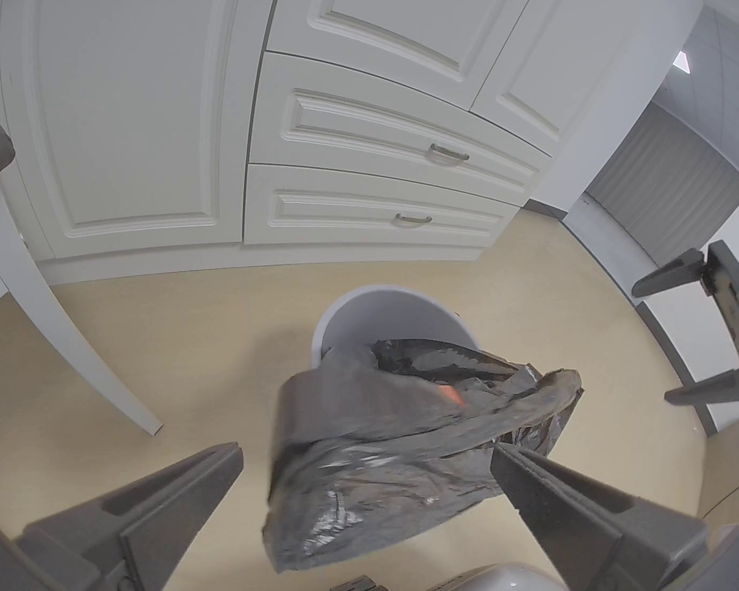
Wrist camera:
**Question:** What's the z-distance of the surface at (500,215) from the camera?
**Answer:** 81.5 cm

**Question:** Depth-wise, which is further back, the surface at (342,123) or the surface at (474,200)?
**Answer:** the surface at (474,200)

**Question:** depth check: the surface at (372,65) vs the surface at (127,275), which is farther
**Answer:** the surface at (127,275)

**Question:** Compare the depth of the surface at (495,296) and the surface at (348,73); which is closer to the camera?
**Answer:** the surface at (348,73)

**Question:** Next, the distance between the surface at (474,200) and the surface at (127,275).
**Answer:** 87.6 cm

